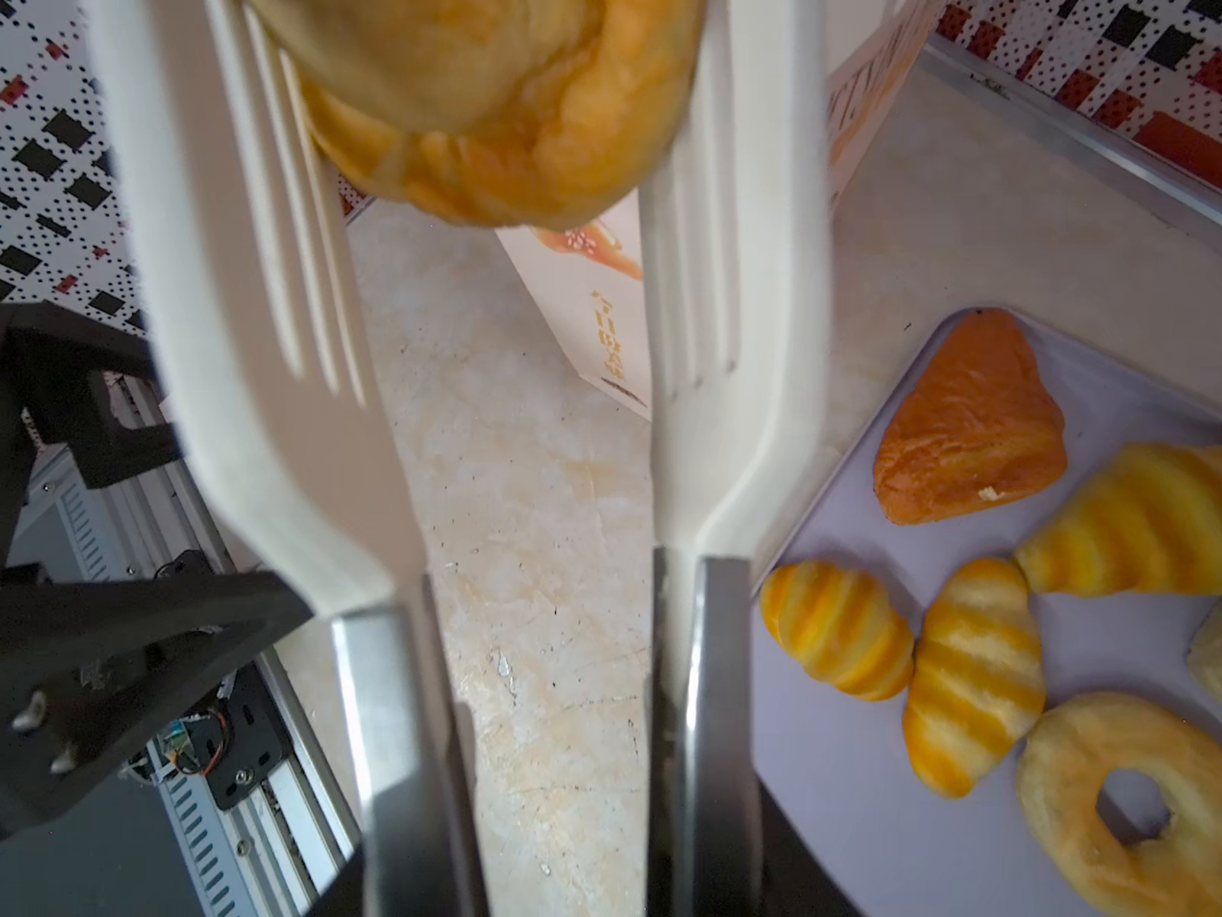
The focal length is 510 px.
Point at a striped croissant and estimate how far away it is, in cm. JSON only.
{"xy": [1175, 520], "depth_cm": 27.5}
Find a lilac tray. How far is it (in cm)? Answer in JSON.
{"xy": [920, 854], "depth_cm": 30.3}
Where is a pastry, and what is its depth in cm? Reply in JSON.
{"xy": [971, 450], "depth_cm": 31.2}
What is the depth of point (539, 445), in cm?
42.2
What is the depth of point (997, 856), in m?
0.294
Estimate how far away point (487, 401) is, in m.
0.442
